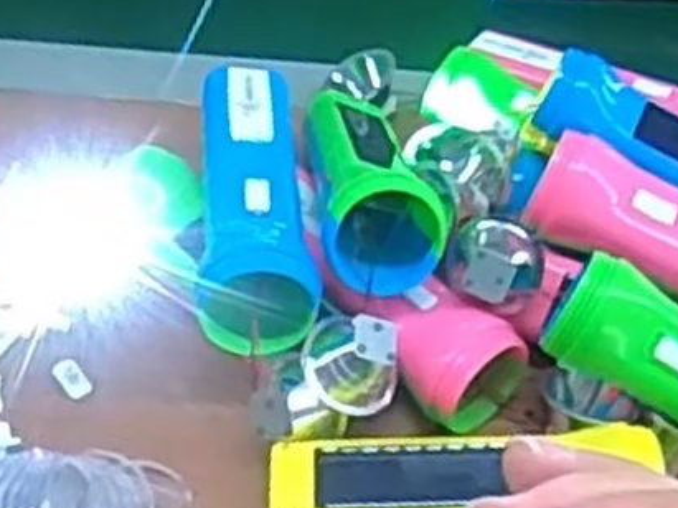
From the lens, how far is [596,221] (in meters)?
0.543

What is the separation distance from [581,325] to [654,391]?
0.041 meters

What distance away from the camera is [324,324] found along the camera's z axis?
531 millimetres

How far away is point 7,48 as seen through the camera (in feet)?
2.418

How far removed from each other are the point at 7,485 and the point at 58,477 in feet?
0.067

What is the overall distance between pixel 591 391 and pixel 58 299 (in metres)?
0.248

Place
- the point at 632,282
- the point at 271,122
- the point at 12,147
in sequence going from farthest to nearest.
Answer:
the point at 12,147 > the point at 271,122 > the point at 632,282

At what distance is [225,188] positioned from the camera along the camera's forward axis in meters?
0.543

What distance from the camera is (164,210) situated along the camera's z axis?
1.870 ft

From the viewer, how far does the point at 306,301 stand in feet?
1.686

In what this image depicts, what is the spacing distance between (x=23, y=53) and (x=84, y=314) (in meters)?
0.227

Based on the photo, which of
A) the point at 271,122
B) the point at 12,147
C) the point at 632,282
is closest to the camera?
the point at 632,282

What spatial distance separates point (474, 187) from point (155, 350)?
0.164 m

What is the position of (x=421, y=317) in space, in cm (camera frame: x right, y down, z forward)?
(3.6, 2.7, 53.7)

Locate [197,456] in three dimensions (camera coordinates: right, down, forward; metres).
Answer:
(-0.060, 0.086, 0.534)

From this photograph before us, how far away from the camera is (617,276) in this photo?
50.8 centimetres

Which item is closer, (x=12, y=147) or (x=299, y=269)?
(x=299, y=269)

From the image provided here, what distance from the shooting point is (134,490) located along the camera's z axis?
517 millimetres

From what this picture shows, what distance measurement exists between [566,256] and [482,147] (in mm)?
66

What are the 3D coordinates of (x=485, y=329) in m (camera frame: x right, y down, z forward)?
(0.063, 0.032, 0.532)

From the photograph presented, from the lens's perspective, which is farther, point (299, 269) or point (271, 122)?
point (271, 122)

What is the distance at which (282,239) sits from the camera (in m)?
0.525
